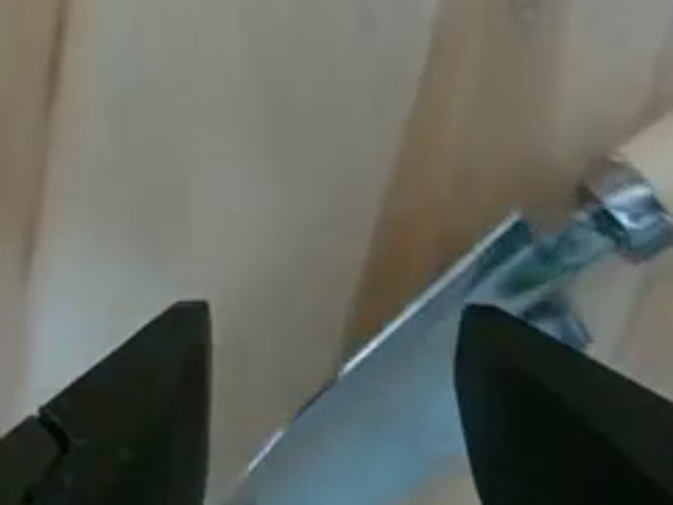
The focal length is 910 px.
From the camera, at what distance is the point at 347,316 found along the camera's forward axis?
15.3 centimetres

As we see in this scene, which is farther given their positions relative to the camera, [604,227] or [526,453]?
[604,227]

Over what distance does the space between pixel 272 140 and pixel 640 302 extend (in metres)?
0.077

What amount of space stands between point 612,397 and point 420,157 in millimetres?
70

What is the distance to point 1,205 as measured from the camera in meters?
0.123

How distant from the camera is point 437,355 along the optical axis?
0.475 feet

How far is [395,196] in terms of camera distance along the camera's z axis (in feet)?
0.482

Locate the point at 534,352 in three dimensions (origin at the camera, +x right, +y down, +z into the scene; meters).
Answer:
(0.019, 0.010, 0.092)

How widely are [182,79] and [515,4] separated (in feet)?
0.177

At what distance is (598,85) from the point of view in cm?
15.3

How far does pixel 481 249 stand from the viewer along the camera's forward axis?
148 mm

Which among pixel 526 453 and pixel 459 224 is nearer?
pixel 526 453

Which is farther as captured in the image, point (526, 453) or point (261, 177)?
point (261, 177)

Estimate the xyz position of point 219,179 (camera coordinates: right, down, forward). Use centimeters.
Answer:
(-1.8, -1.1, 13.4)

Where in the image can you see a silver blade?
[403,405]

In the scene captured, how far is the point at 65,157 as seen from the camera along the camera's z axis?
0.408ft

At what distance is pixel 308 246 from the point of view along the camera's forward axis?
145mm

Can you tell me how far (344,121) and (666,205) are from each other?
52 mm
